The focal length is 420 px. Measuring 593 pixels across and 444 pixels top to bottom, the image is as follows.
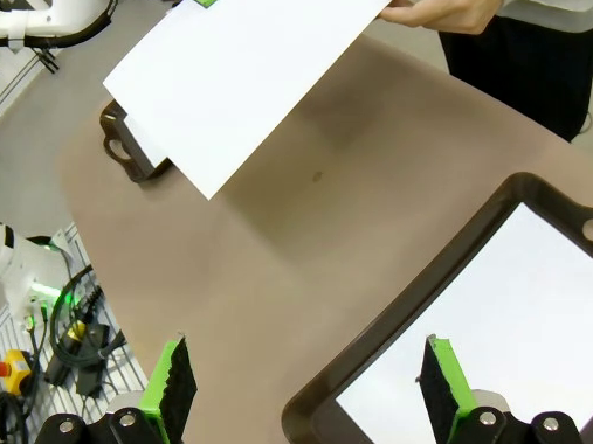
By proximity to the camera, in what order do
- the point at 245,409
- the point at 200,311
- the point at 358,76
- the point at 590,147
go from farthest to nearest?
the point at 590,147 → the point at 358,76 → the point at 200,311 → the point at 245,409

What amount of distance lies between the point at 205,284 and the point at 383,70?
15.95 inches

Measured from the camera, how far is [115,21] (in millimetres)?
3226

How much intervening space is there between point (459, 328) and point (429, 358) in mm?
313

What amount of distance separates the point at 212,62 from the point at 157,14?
3073 mm

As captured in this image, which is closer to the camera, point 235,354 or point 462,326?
point 462,326

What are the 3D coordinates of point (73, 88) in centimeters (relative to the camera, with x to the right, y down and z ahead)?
(-177.8, -106.1, 291.7)

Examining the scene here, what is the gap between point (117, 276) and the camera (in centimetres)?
62.3

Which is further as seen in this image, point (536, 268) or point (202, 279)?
point (202, 279)

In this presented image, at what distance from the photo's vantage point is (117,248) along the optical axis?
65.0 cm

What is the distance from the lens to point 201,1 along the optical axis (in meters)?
0.414

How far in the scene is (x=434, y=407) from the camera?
0.114m

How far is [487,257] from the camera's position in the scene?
0.420 meters

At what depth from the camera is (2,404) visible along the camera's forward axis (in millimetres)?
700

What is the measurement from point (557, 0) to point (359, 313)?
421 mm

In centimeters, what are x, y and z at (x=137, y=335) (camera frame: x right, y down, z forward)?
(-22.7, 16.2, 55.8)

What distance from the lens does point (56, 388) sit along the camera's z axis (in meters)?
0.721

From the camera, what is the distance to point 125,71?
1.430ft

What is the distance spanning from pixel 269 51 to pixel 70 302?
684 millimetres

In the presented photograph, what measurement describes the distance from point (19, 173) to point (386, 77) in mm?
3073

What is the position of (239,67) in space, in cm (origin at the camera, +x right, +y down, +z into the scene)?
(-5.6, -15.0, 38.9)

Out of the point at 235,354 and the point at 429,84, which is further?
the point at 429,84

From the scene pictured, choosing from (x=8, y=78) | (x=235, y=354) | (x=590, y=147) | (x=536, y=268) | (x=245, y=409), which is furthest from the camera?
(x=8, y=78)
